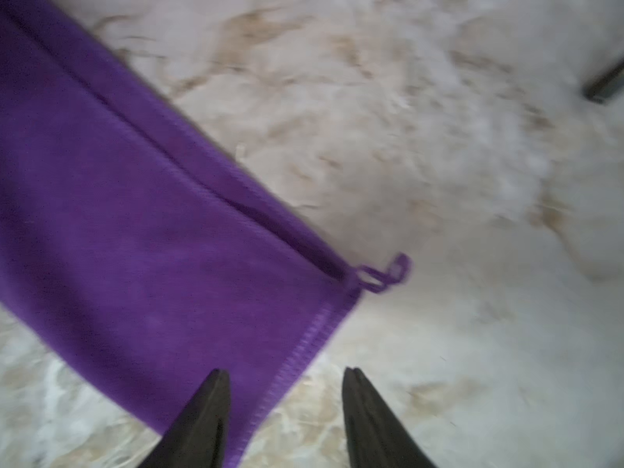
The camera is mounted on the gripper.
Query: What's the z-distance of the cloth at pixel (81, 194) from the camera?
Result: 14.9 cm
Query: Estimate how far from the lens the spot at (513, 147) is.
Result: 19.0 cm
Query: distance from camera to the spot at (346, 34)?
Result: 17.1 cm
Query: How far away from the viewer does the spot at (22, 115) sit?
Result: 14.3 cm
